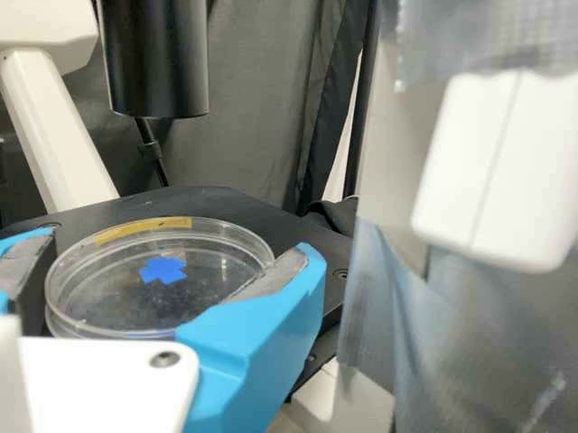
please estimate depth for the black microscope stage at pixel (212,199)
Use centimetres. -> 29.0 cm.
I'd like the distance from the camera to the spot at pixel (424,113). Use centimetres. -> 8.1 cm.
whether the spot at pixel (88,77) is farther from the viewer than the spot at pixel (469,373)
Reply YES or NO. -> YES.
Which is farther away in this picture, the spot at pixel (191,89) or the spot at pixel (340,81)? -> The spot at pixel (340,81).
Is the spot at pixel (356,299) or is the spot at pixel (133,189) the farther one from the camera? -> The spot at pixel (133,189).
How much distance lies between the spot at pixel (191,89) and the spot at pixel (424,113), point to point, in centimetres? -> 12.4 cm.
